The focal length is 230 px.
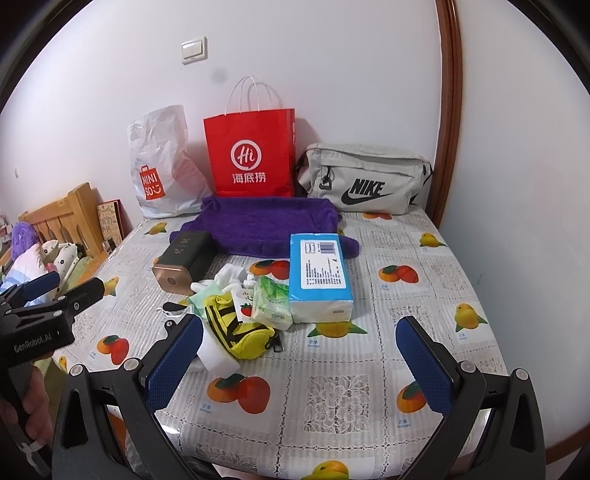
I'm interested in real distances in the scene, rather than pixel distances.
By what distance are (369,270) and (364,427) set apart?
28.4cm

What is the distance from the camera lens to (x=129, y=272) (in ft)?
1.37

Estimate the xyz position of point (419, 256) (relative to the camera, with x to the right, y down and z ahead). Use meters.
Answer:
(0.263, 0.013, 0.450)

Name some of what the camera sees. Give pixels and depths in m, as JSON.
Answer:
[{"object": "purple towel", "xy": [266, 225], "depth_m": 0.550}, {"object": "green wet-wipe pack", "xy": [271, 303], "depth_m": 0.312}, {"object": "yellow pouch", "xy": [240, 329], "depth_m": 0.294}, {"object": "blue tissue pack", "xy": [319, 273], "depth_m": 0.333}]

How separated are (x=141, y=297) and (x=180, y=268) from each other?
0.13 metres

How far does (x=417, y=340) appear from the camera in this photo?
83 millimetres

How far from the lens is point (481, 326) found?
0.29m

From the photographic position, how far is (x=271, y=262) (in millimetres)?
444

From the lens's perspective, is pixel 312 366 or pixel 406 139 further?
pixel 406 139

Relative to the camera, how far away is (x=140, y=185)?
1.744 feet

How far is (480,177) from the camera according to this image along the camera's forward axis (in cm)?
45.7

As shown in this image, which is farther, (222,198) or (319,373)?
(222,198)

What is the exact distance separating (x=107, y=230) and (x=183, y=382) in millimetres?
946

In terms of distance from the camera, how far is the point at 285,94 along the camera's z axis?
552 millimetres

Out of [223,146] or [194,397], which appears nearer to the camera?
[194,397]

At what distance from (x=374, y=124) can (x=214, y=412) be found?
0.77 m

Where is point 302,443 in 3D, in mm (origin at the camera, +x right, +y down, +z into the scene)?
(3, 216, 187)

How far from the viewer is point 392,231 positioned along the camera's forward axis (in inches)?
20.99
